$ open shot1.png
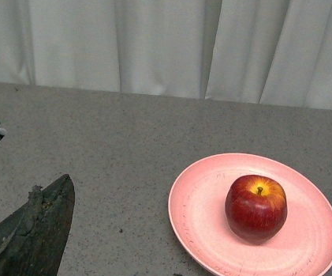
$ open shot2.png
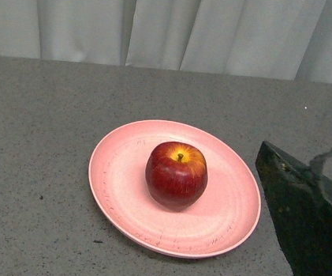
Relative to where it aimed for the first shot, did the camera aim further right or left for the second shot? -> Right
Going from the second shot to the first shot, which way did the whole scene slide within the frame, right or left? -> Right
